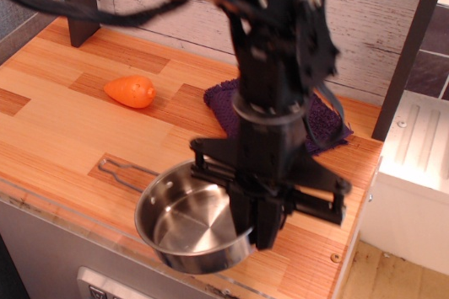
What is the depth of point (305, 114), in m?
0.32
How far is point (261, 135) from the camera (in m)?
0.29
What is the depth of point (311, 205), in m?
0.31
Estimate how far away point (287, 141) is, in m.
0.29
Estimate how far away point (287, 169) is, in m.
0.31
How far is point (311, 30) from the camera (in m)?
0.25
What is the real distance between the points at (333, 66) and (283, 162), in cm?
6.1
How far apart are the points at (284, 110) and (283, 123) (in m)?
0.007
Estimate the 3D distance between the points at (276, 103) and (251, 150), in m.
0.04
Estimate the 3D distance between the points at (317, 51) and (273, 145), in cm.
5.9
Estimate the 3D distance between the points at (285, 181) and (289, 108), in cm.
4.8
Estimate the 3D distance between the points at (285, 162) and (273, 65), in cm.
6.9
